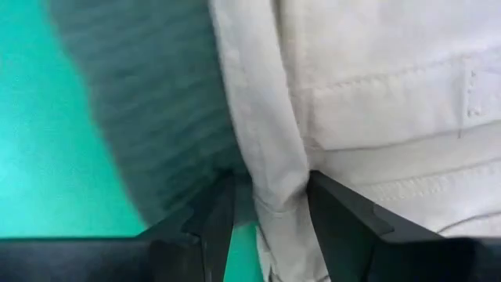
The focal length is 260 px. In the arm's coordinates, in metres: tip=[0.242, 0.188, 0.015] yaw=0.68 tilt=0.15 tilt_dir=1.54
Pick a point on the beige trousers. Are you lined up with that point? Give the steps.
Beige trousers: at (273, 176)
Where the gripper would land: (274, 184)
Error right in the image ≈ -0.002 m
Error up in the image ≈ 0.007 m
Image right, in the arm's axes = (cos(yaw), sin(yaw)) = (cos(0.68), sin(0.68)) = (0.778, 0.629)
Image up, in the arm's axes = (-sin(yaw), cos(yaw)) = (-0.629, 0.778)
Move = error right × image right + error up × image up = -0.002 × (0.778, 0.629) + 0.007 × (-0.629, 0.778) = (-0.006, 0.004) m
Goal = tip + move = (0.242, 0.188) + (-0.006, 0.004) = (0.236, 0.192) m
Length of the move = √((-0.006)² + 0.004²) = 0.007 m
Lined up (within 0.02 m)? 0.007 < 0.02, so yes
